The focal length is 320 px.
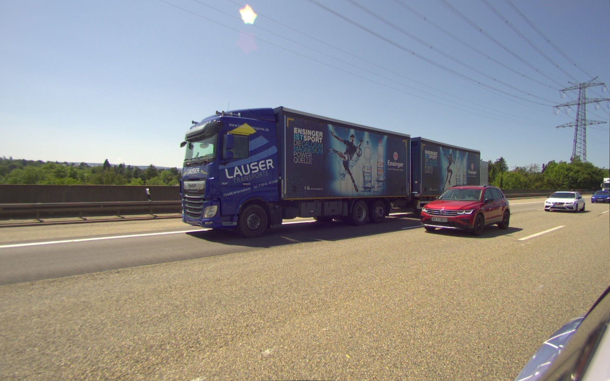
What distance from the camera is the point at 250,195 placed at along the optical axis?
9191 millimetres

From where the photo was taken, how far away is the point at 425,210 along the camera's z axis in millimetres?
11177

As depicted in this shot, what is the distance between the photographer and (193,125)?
9944mm

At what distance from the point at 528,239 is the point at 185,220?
10298 millimetres

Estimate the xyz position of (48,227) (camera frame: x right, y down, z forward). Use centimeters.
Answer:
(-883, 136, 1105)

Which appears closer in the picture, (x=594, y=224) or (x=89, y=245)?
(x=89, y=245)

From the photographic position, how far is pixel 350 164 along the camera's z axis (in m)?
12.1

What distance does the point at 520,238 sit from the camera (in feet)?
31.3

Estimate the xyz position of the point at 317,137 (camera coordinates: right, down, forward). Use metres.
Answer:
(0.59, -1.64, 10.94)

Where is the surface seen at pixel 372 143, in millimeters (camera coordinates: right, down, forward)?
(2928, -1712, 12963)

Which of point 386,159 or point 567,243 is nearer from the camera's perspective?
point 567,243

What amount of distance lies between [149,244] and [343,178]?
22.6 feet

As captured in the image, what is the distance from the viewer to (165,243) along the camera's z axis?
26.6 ft

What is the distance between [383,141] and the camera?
44.3 ft

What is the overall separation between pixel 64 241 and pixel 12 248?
129cm

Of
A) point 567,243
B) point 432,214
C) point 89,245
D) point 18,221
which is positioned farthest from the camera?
point 18,221

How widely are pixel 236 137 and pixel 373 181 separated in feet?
19.3

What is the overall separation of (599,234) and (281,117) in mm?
11220

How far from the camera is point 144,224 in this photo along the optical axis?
11.9 metres

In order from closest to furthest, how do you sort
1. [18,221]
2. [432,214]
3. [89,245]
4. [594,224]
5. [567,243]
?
[89,245] → [567,243] → [432,214] → [18,221] → [594,224]

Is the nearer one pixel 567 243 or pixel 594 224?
pixel 567 243

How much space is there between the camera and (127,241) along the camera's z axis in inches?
333

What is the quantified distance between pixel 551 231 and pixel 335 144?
8.19 metres
